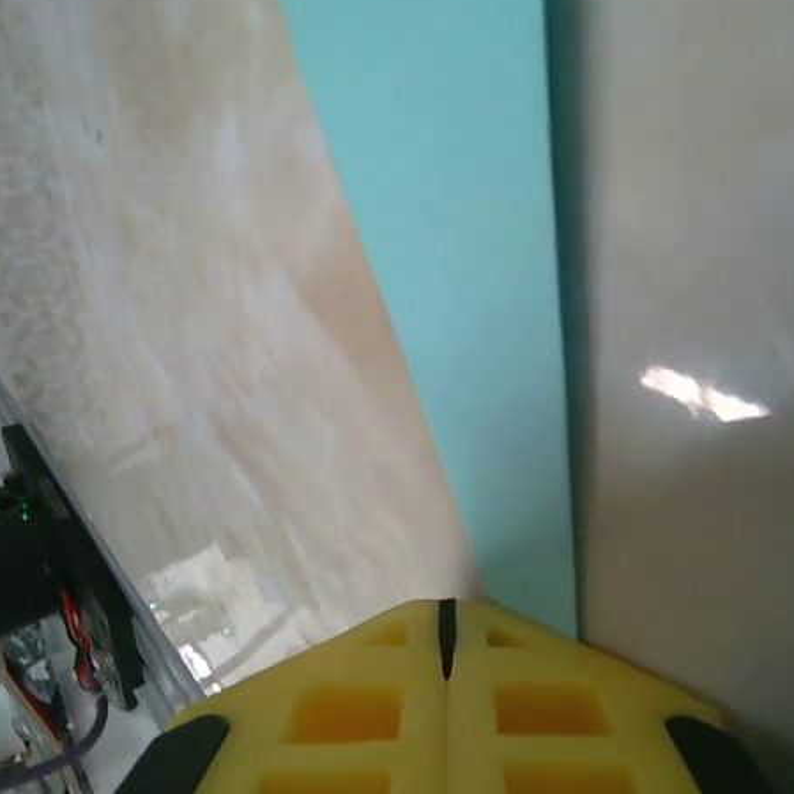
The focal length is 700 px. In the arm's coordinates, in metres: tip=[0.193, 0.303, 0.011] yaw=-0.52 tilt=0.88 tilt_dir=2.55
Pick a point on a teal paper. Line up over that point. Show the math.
Teal paper: at (418, 38)
Spot straight below the gripper: (472, 627)
Gap right in the image ≈ -0.007 m
Gap up in the image ≈ 0.073 m
Image right, in the arm's axes = (cos(yaw), sin(yaw)) = (cos(-0.52), sin(-0.52)) = (0.868, -0.497)
Image up, in the arm's axes = (-sin(yaw), cos(yaw)) = (0.497, 0.868)
Move = gap right * image right + gap up * image up = -0.007 * (0.868, -0.497) + 0.073 * (0.497, 0.868) = (0.030, 0.067) m
Target = tip + move = (0.193, 0.303) + (0.030, 0.067) = (0.223, 0.370) m
Length of the move = sqrt(0.030^2 + 0.067^2) = 0.073 m
Lined up before the move (within 0.02 m)? 0.073 >= 0.02, so no
